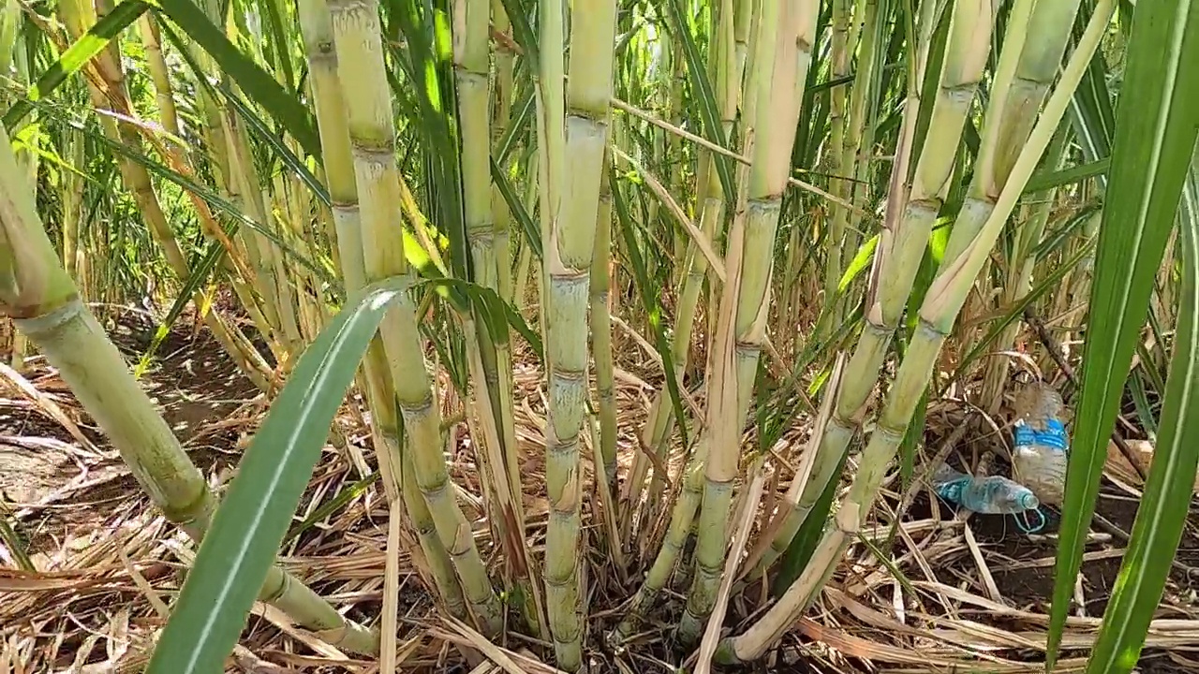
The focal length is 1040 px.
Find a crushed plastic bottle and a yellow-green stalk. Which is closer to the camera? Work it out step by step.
Crushed plastic bottle: pixel (1041, 443), depth ≈ 165.1 cm
Yellow-green stalk: pixel (604, 340), depth ≈ 110.7 cm
Compare the depths: 110.7 < 165.1
Closer: yellow-green stalk
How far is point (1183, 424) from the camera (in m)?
0.60
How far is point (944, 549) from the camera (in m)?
1.46
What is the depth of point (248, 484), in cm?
54.6
